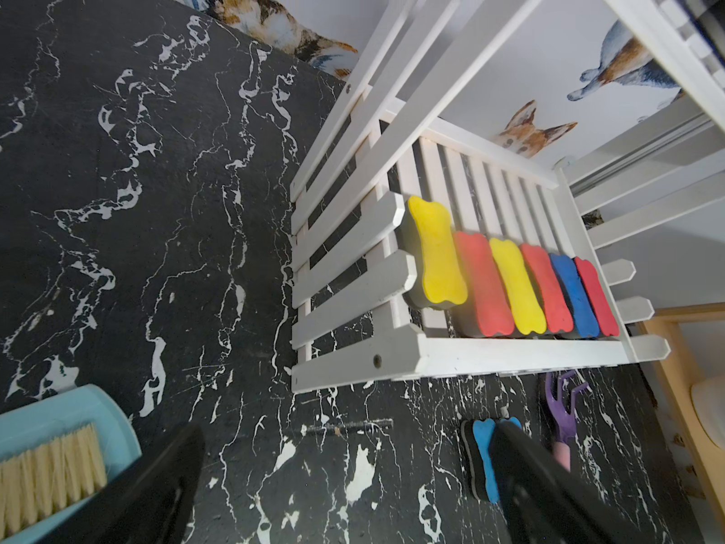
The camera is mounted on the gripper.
- lateral and vertical gripper move to the brush at (69, 473): Left by 17 cm, down by 10 cm.
- L/R of the dustpan at (2, 435) w.r.t. gripper: Left.
- axial distance tip to the dustpan at (2, 435): 6 cm.
